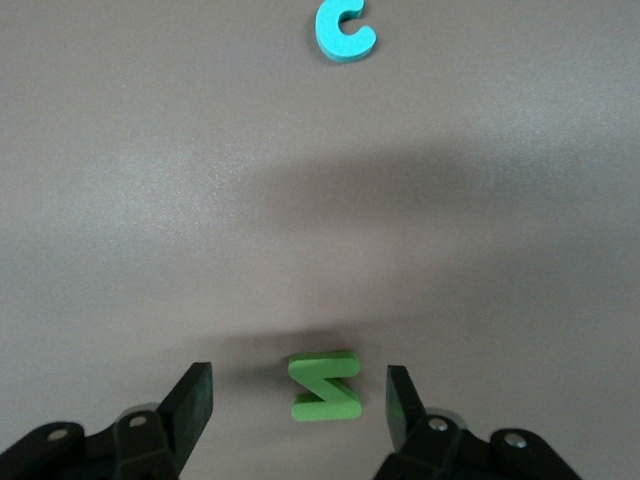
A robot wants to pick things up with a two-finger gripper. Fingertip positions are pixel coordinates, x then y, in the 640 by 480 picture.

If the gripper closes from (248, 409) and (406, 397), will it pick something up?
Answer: Yes

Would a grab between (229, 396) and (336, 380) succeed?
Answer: No

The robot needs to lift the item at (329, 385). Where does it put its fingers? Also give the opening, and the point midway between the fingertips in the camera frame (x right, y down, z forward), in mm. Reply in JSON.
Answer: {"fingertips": [[272, 392], [379, 375]], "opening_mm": 50, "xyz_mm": [1, 65, 179]}

